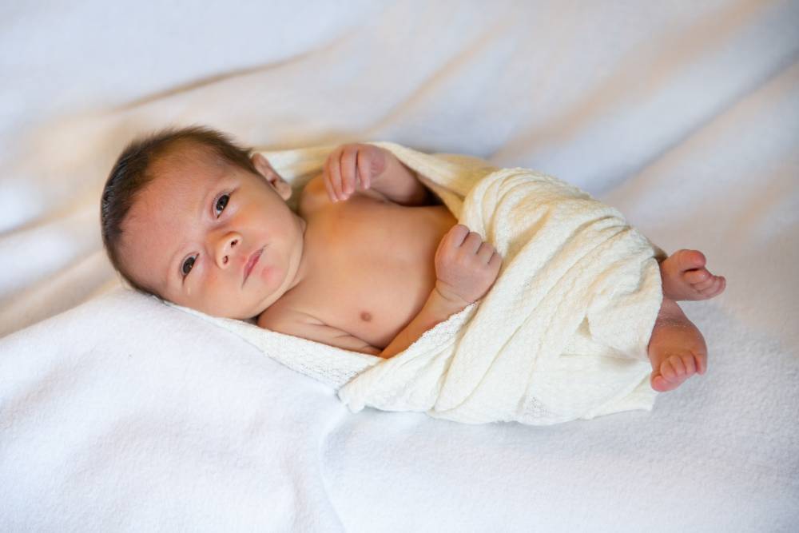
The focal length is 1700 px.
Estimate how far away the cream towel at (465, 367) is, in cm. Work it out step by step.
Edges: (217, 320), (651, 364)
Actual size ≈ 24.7 cm
Size in the image = sqrt((651 - 217)^2 + (364 - 320)^2) = 436 px
Depth = focal length * actual size / size in the image = 1700 * 24.7 / 436 = 96.3 cm
